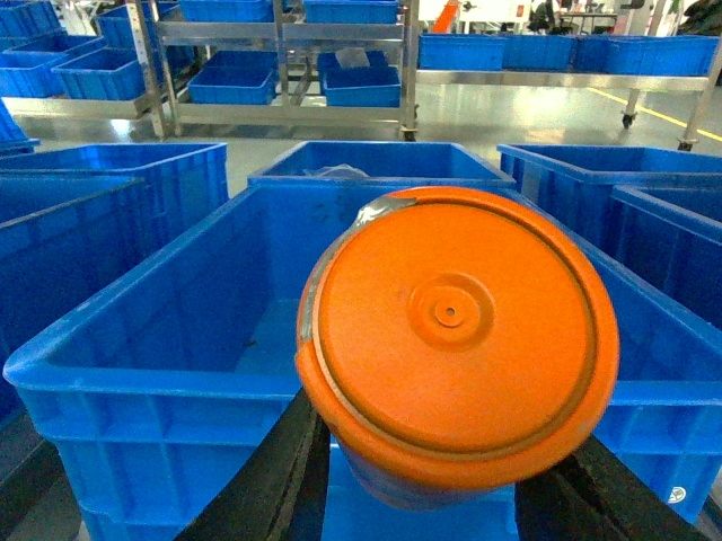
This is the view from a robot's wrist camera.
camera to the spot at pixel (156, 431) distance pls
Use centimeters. about 18.4 centimeters
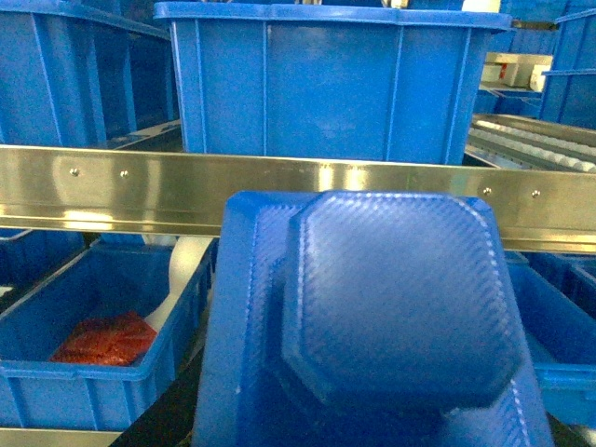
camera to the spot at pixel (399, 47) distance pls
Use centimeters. about 36.3 centimeters
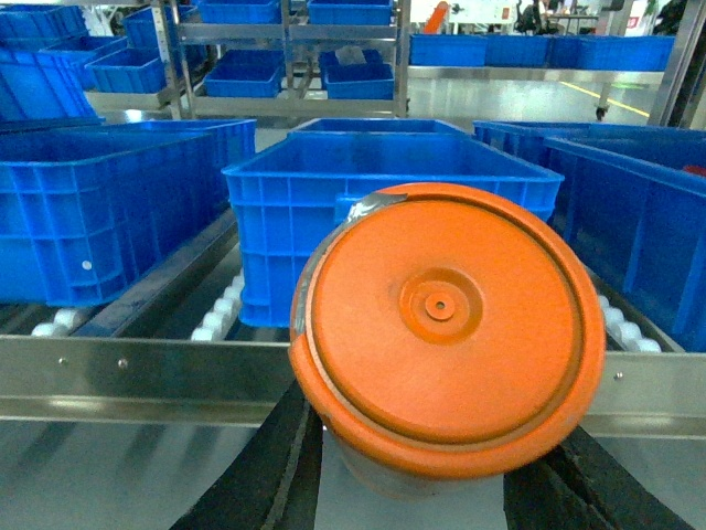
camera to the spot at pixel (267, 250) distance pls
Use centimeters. about 42.2 centimeters
